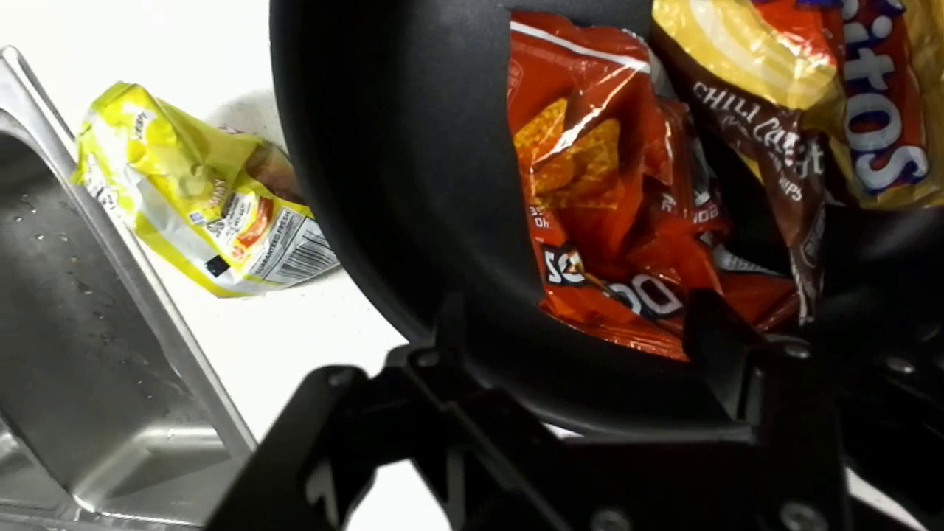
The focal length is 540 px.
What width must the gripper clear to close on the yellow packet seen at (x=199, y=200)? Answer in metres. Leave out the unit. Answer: 0.076
